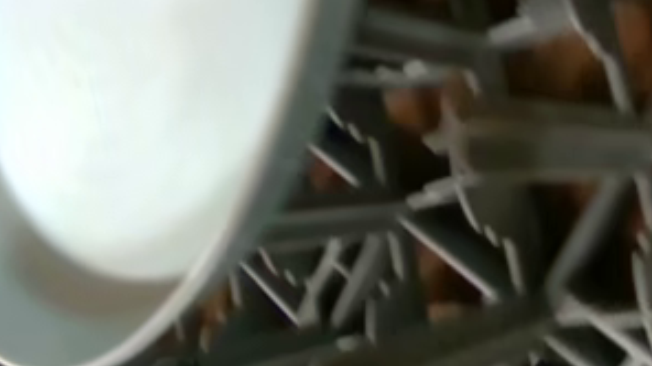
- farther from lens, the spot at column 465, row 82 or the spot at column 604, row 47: The spot at column 465, row 82
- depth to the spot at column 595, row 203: 17 centimetres
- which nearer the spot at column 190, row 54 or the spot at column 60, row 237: The spot at column 190, row 54
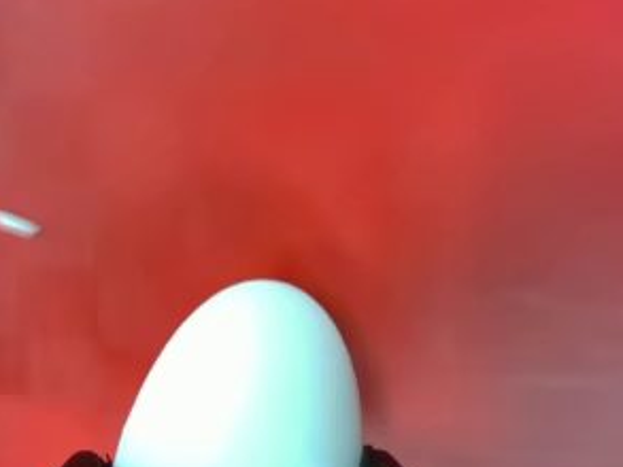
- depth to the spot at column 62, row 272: 10 centimetres
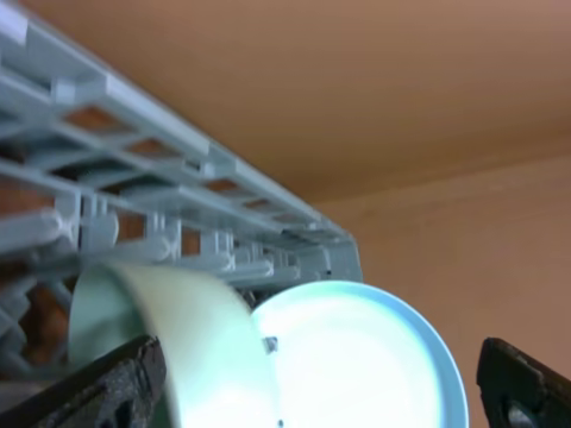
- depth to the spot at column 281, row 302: 29 centimetres
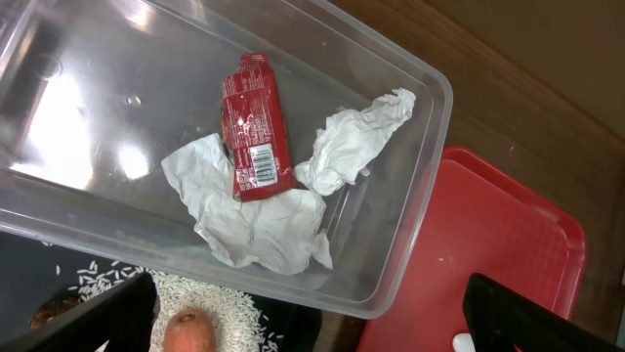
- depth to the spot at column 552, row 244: 43 centimetres
